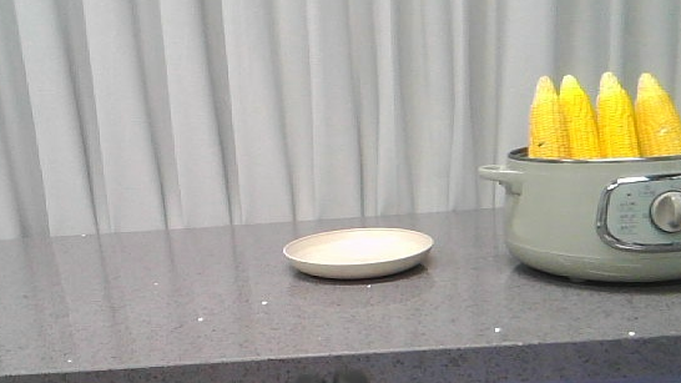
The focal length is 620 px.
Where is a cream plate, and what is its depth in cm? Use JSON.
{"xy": [353, 252], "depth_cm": 84.0}
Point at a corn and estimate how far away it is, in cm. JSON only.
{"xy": [660, 127], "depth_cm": 70.7}
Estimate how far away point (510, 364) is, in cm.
51.7
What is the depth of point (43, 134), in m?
1.125
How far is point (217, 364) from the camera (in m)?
0.528
